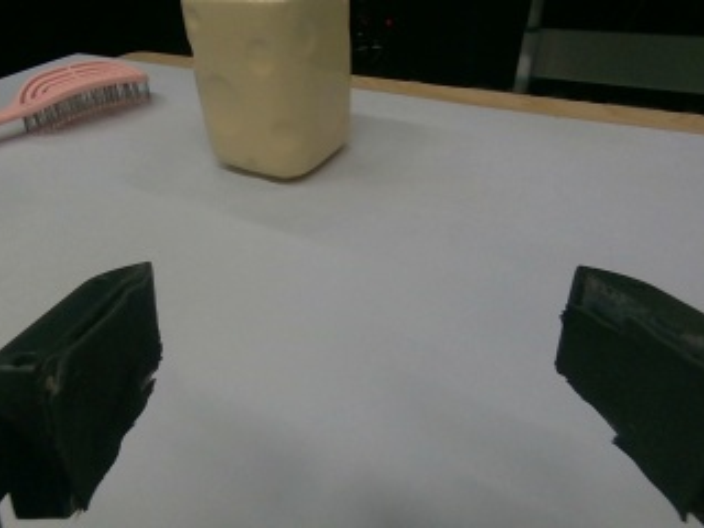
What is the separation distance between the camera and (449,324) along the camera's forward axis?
8.44 inches

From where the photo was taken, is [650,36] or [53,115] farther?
[650,36]

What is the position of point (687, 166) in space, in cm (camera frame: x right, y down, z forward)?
(21.3, -6.3, 32.4)

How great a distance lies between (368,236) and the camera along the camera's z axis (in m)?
0.268

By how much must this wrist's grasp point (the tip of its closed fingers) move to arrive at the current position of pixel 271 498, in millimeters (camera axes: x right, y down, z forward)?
(-25, 70, 41)

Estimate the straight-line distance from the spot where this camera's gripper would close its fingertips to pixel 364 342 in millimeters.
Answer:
98

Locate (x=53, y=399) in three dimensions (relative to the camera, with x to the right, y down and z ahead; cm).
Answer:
(-3.8, 1.7, 5.7)

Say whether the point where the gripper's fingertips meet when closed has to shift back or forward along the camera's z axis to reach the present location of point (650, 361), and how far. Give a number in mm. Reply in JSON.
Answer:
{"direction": "back", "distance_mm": 39}

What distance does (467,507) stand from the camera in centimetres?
15.2

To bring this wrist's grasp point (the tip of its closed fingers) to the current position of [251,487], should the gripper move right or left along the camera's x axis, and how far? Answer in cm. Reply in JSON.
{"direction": "left", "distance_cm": 3.2}

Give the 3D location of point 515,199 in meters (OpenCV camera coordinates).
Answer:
(0.097, -0.039, 0.296)

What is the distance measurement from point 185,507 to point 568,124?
0.369 meters

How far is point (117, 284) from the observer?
7.7cm

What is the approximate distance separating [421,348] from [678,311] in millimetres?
133

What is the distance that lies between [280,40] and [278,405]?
191mm

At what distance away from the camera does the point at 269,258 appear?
9.93 inches

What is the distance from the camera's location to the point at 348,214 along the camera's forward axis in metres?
0.286

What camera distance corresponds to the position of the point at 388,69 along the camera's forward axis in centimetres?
184.4

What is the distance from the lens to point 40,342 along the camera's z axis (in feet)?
0.198

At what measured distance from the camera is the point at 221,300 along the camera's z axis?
0.227m

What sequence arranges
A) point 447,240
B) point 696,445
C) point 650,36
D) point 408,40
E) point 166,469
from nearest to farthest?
1. point 696,445
2. point 166,469
3. point 447,240
4. point 650,36
5. point 408,40

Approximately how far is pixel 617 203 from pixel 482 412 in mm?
177

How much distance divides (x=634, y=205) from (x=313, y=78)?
19.9cm

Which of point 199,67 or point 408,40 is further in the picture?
point 408,40

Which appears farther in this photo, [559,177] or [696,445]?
[559,177]

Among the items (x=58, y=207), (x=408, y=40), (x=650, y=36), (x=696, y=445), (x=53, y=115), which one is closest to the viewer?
(x=696, y=445)

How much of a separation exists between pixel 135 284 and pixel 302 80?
0.738ft
